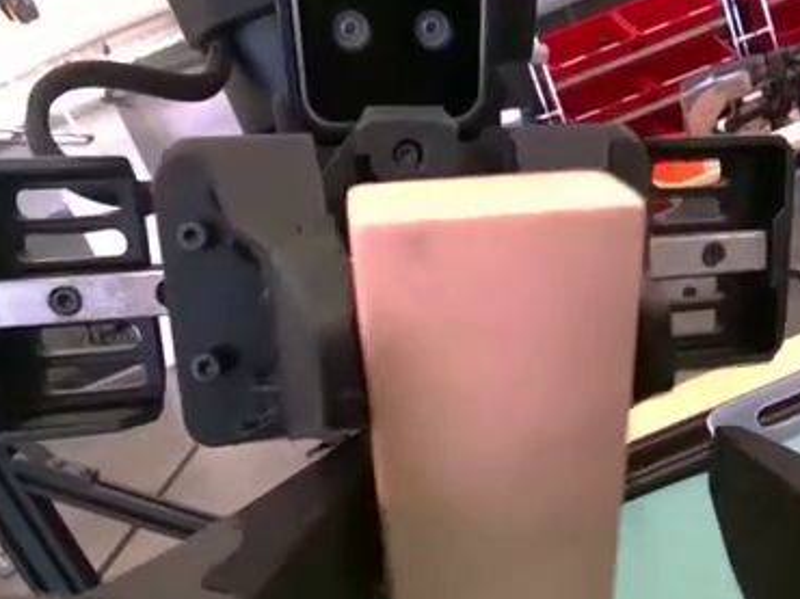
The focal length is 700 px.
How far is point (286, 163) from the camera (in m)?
0.13
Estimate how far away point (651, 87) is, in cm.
401.6
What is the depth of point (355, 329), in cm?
8.3
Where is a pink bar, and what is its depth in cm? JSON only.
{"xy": [489, 418], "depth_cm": 8.6}
